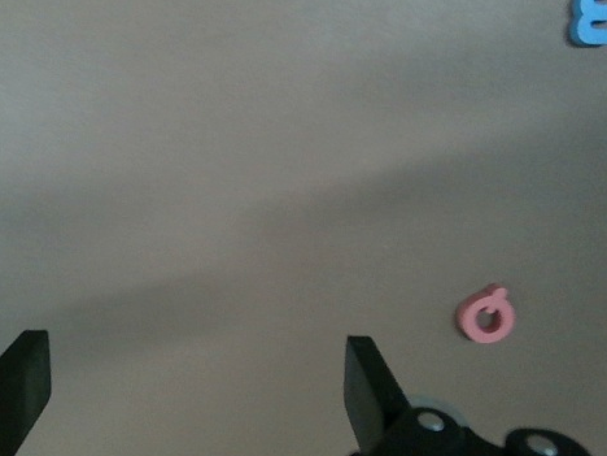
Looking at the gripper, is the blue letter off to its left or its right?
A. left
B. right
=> B
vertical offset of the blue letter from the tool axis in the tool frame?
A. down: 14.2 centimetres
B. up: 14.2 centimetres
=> B
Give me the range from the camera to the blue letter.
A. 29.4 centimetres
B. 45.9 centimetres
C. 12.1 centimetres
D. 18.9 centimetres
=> A
